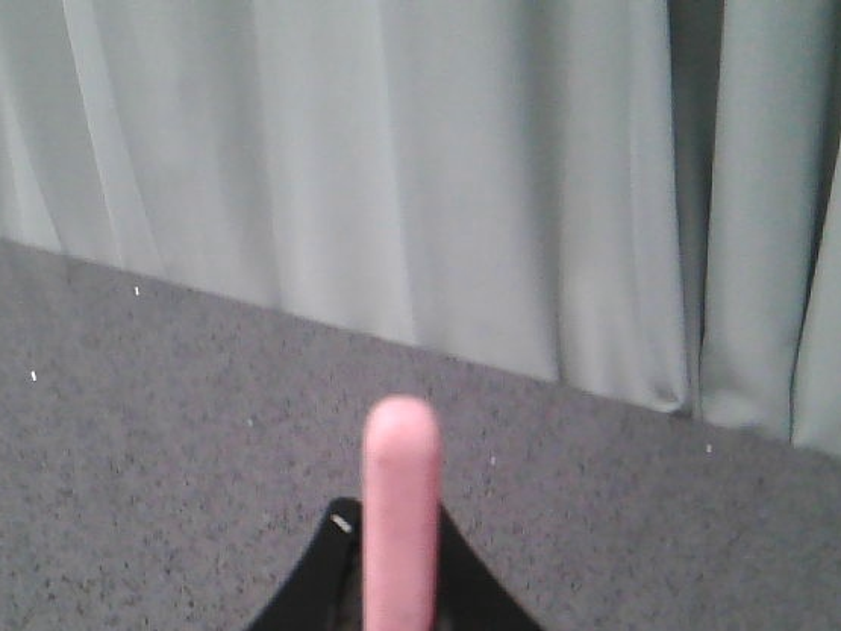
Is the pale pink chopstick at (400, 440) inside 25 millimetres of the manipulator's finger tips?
no
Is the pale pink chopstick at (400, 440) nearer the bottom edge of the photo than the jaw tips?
no
